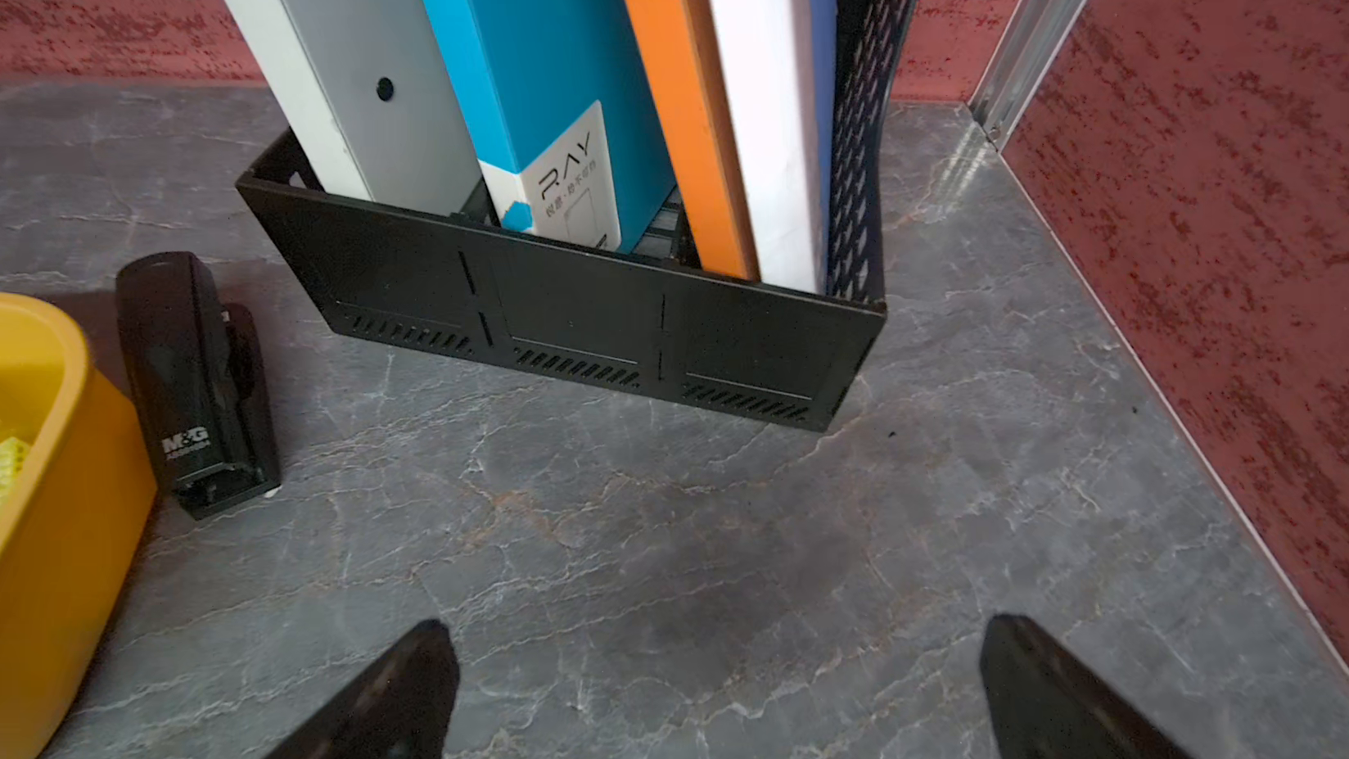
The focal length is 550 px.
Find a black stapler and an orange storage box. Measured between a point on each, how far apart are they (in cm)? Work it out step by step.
Black stapler: pixel (189, 341), depth ≈ 21.6 cm
Orange storage box: pixel (80, 528), depth ≈ 17.4 cm
Gap across the image ≈ 5.5 cm
Depth gap = 21.6 − 17.4 = 4.2 cm
Straight-line distance = √(gap across the image² + depth gap²) = √(5.5² + 4.2²) = 6.9 cm
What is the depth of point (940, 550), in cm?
25.2
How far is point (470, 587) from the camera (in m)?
0.220
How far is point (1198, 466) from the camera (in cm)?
29.3
